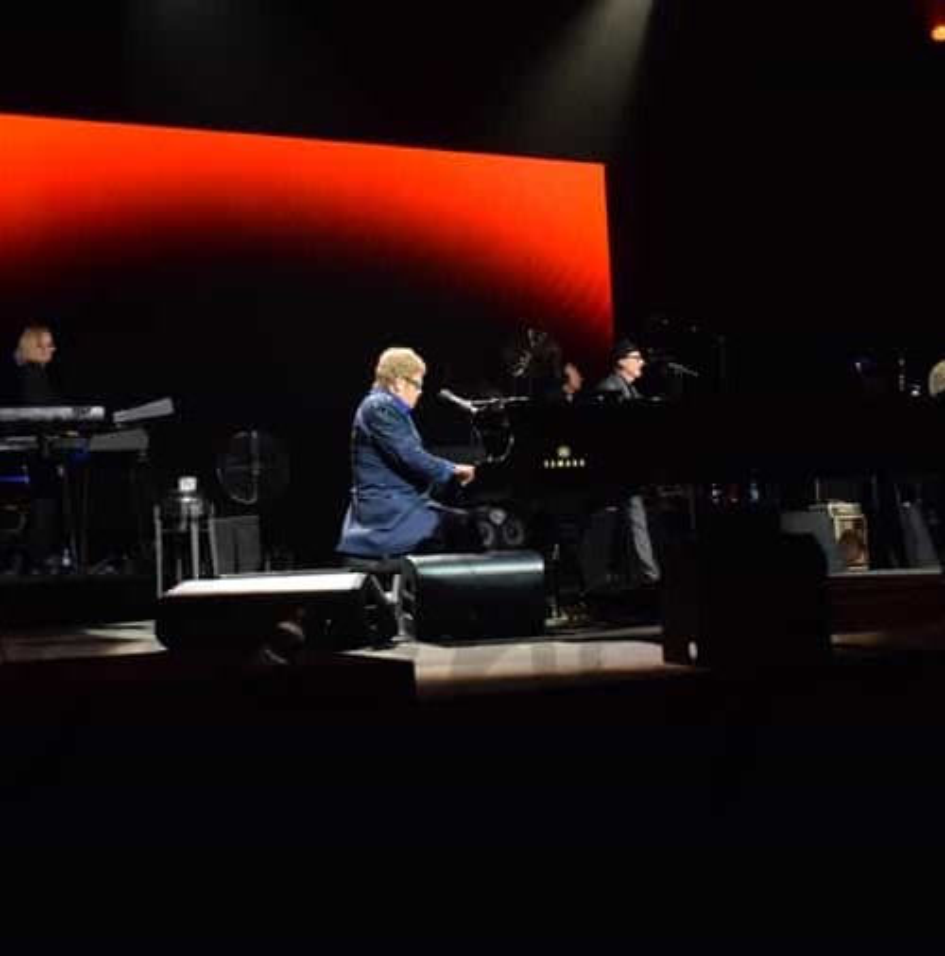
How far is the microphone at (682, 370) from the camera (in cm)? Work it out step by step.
Opposite edges: (666, 367), (697, 373)
Actual size across the view ≈ 16.7 cm
Size in the image = √((697 − 666)² + (373 − 367)²) = 32 px
Focal length ≈ 1270 px
Distance = focal length × actual size ÷ size in the image = 1270 × 16.7 ÷ 32 = 662.8 cm
